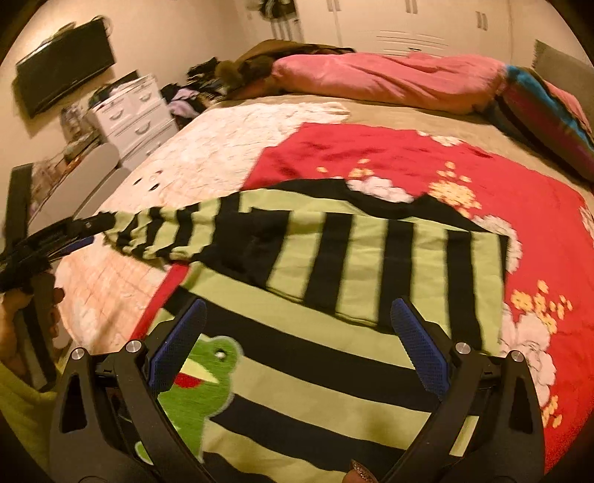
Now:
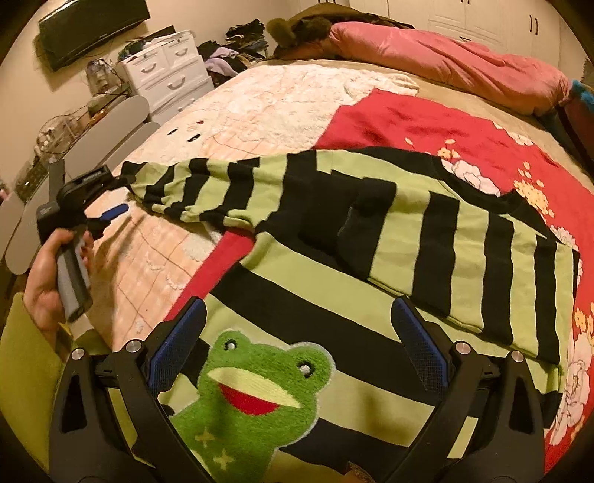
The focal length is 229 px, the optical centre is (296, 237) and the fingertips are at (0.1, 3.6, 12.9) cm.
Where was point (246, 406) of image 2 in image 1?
[181, 381]
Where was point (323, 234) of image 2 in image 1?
[234, 259]
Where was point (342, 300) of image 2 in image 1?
[251, 307]
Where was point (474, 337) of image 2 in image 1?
[371, 330]
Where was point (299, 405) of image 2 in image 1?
[217, 381]
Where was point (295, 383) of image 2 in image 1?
[213, 365]
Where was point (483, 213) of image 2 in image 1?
[379, 222]
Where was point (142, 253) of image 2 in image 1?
[118, 285]
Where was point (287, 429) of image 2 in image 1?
[211, 400]
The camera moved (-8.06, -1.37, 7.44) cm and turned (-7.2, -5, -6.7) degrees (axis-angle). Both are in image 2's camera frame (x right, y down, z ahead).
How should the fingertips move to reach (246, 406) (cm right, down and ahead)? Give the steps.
Same point in image 1: (181, 381)
Lens distortion: noticeable, but triangulation still works here
Without the rotation = (181, 381) rotated by (7.2, 5, 6.7) degrees = (199, 328)
Disparity in y = 328 - 406 = -78 px
Pixels from centre = 328 - 237 = 91 px
Depth = (focal length × move down - pixels from centre × move ahead) / disparity = (229 × (-1.37) - 91 × 7.44) / (-78) = (-313.73 - 677.04) / (-78) = -990.77 / (-78) = 12.7 cm
Right of the camera ≈ -3.6 cm
Down from the camera ≈ 12.0 cm
Offset = (right, down, depth) - fingertips = (-3.6, 12.0, 12.7) - (0.1, 3.6, 12.9) = (-3.7, 8.4, -0.2) cm
If I closed now, would that point be between the fingertips? no
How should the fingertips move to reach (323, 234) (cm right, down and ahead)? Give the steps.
Same point in image 1: (234, 259)
Lens distortion: small
Without the rotation = (234, 259) rotated by (7.2, 5, 6.7) degrees = (255, 224)
Disparity in x = 255 - 323 = -68 px
Pixels from centre = 255 - 296 = -41 px
Depth = (focal length × move right - pixels from centre × move ahead) / disparity = (229 × (-8.06) - (-41) × 7.44) / (-68) = (-1845.74 - (-305.04)) / (-68) = -1540.7 / (-68) = 22.7 cm
Right of the camera = (x - centre x) × depth / focal length = (323 - 296) × 22.7 / 229 = 2.7 cm
Down from the camera = (y - centre y) × depth / focal length = (234 - 237) × 22.7 / 229 = -0.3 cm
Offset = (right, down, depth) - fingertips = (2.7, -0.3, 22.7) - (0.1, 3.6, 12.9) = (2.6, -3.9, 9.8) cm
If I closed now, would that point be between the fingertips? no
